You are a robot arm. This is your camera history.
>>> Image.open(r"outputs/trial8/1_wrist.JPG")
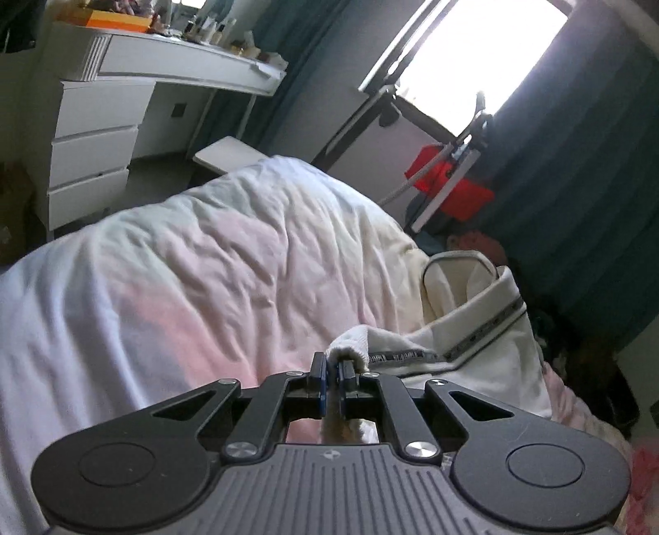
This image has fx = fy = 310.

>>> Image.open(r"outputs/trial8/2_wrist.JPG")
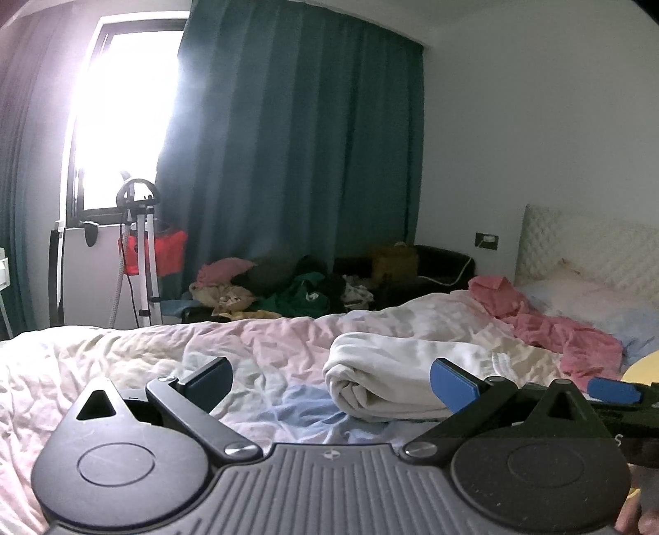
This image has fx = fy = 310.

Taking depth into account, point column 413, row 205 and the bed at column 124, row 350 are 2139 mm apart.
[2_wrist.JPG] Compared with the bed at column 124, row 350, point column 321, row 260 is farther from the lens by 1399 mm.
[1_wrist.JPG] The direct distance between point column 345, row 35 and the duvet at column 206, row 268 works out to 1888 mm.
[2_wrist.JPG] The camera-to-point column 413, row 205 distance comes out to 2258 mm.
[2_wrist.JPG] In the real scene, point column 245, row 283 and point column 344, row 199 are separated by 914 mm, point to point.
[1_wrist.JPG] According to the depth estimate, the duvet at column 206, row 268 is 288 mm from the camera.
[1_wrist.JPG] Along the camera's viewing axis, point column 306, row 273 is 386 mm out.
